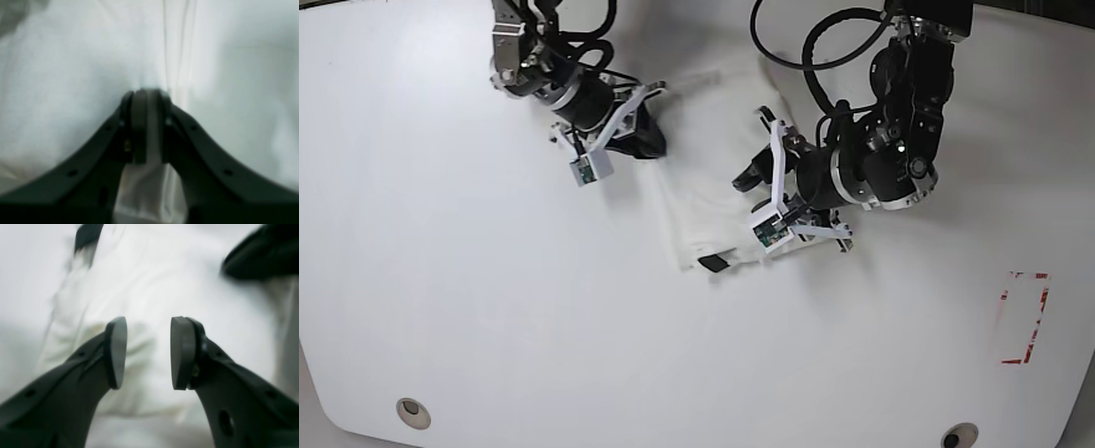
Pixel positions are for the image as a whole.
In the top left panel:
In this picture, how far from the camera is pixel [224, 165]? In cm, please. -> 6.0
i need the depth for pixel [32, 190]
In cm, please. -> 5.1
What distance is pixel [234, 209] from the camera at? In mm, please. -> 40
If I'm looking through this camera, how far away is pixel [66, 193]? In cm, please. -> 5.0
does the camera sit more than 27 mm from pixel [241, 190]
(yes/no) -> Yes.
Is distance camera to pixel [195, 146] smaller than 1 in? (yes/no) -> No.
